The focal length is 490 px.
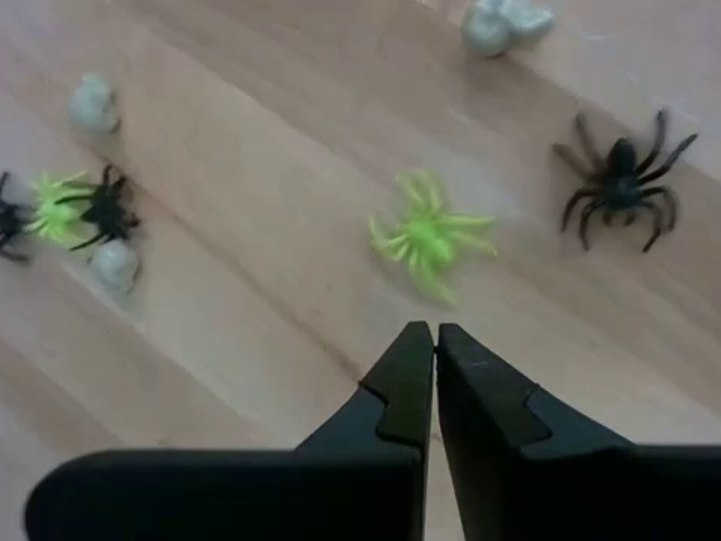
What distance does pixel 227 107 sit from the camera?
145mm

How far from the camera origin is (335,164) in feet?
0.444

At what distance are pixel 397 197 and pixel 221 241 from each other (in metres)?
0.058

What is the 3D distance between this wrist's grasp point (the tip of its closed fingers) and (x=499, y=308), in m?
0.026

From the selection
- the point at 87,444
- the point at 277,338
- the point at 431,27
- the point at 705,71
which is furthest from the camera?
the point at 87,444

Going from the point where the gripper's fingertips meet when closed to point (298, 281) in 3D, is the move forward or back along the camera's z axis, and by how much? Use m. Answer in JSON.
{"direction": "forward", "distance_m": 0.038}

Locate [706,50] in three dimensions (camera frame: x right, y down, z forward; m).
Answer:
(0.074, -0.047, 0.099)

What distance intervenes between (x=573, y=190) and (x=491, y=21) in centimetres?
4.3

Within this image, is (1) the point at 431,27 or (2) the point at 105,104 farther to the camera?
(2) the point at 105,104

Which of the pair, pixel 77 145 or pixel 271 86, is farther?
pixel 77 145

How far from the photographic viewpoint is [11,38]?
17.2 centimetres

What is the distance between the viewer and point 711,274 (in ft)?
0.344

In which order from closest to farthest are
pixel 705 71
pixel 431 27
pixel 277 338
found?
1. pixel 705 71
2. pixel 431 27
3. pixel 277 338

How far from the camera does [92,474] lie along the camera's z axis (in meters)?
0.035

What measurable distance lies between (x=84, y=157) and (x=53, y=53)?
0.114 ft

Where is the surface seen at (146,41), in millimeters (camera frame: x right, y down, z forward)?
(-65, -70, 152)

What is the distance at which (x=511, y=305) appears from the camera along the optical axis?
4.86 inches

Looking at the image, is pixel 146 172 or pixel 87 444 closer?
pixel 146 172

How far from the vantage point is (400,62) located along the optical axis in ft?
0.407

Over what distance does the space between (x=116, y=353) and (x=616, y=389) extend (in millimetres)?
162

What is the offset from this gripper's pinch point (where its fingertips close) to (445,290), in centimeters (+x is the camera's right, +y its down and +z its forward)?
(0.5, -1.3, 2.1)

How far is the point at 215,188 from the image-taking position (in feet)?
0.497

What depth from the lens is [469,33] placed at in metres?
0.112

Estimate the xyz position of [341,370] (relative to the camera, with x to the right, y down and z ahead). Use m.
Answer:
(-0.005, 0.029, 0.145)

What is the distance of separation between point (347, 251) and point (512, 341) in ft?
0.168

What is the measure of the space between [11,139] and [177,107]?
0.074 m

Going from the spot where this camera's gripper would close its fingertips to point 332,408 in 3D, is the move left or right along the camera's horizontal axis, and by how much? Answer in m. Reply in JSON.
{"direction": "left", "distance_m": 0.026}
